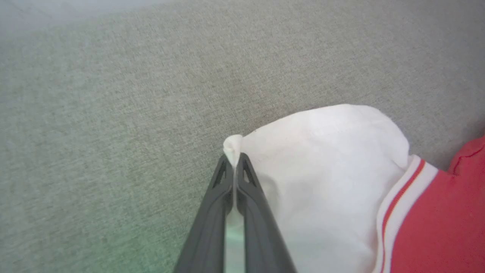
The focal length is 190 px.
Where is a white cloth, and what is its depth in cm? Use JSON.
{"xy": [329, 154], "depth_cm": 12.1}
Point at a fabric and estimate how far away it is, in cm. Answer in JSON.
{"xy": [135, 83], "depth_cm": 12.6}
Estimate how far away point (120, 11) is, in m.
0.15
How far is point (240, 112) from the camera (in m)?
0.13
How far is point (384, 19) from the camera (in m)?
0.20
